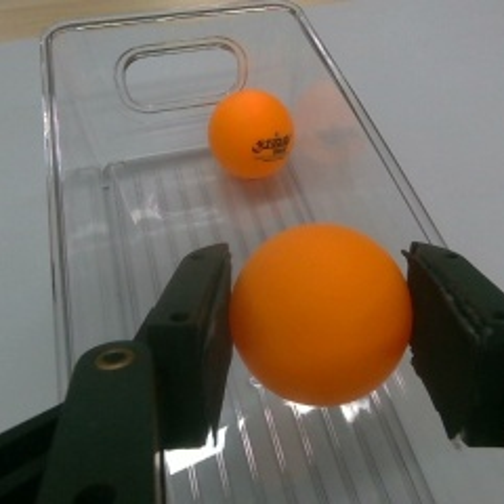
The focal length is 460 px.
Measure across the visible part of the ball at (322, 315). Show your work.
Real span ≈ 3.5 cm
Opposite edges: (232, 315), (412, 315)
Span in pixels = 412 − 232 = 180 px
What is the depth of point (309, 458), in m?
0.162
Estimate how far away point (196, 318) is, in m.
0.074
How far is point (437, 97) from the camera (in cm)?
27.2
